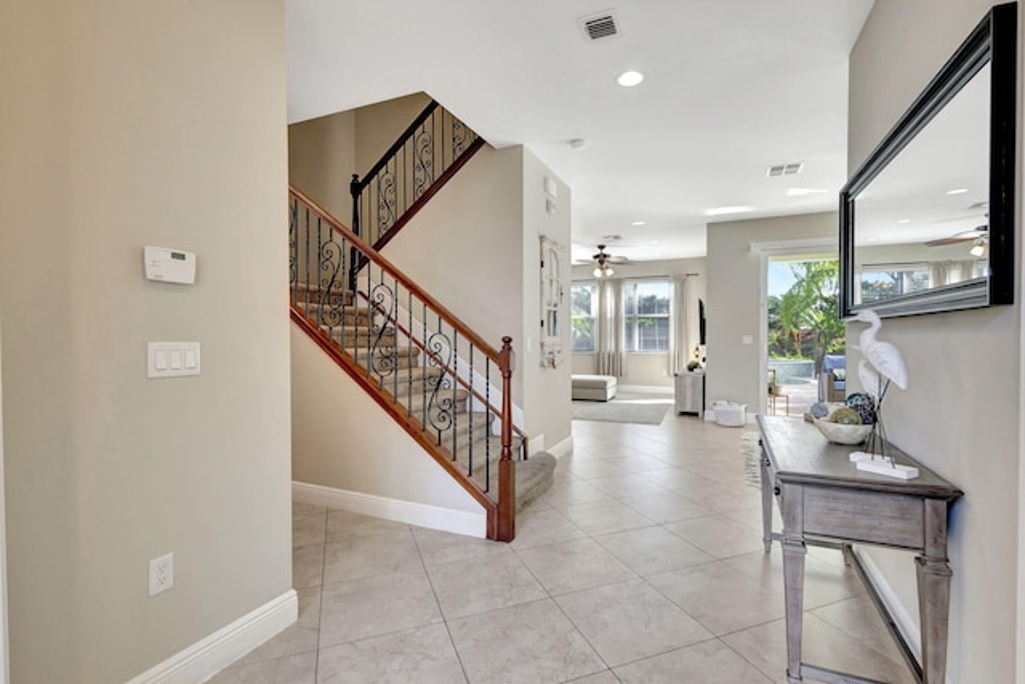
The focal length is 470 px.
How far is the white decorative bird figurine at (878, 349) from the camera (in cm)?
166.7
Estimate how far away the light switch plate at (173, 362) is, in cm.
162.5
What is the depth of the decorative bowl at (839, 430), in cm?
193.9
